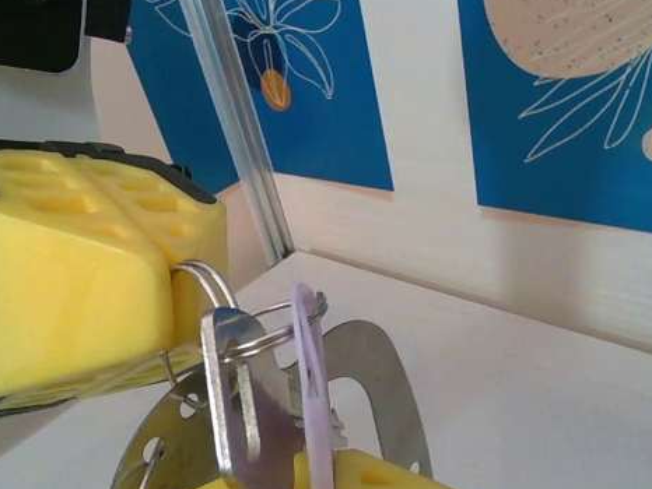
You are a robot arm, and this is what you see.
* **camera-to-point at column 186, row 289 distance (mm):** 86
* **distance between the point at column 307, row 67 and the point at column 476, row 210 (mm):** 288
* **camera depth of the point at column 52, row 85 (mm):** 153
